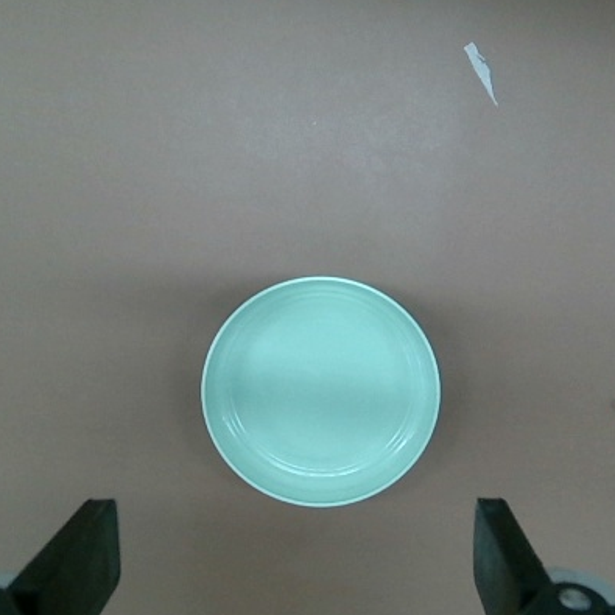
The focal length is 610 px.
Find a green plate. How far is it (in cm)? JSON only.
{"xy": [319, 390], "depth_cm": 52.3}
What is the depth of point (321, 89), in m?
0.493
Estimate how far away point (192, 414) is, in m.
0.530
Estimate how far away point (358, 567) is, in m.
0.550
